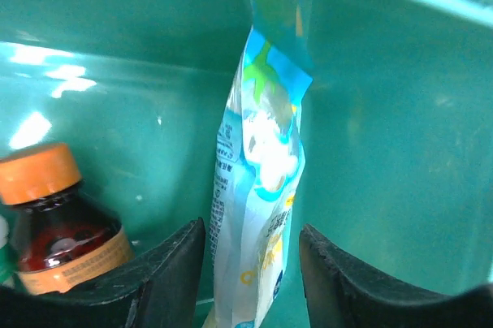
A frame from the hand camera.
Suppose the picture is rotated 180 degrees. Which side of the gripper would the orange cap located at (x=42, y=170) then be on, left or right? -> right
When the gripper slides sideways to push the orange cap located at (x=42, y=170), which side of the gripper trails, left or right, from the camera's view? -> right
From the camera's view, which way, left or right, would the gripper need to slide to meet the brown bottle located at (x=67, y=239)? -> left
